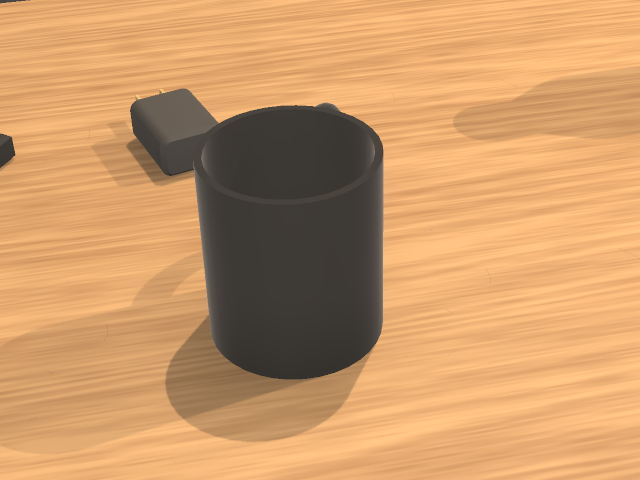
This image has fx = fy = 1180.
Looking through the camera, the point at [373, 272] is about 17 in away.
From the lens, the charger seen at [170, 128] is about 21 in away.
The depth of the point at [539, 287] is 19 in.
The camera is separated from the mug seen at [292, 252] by 16 in.
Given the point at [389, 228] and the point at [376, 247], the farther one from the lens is the point at [389, 228].
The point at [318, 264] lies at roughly 16 in from the camera.
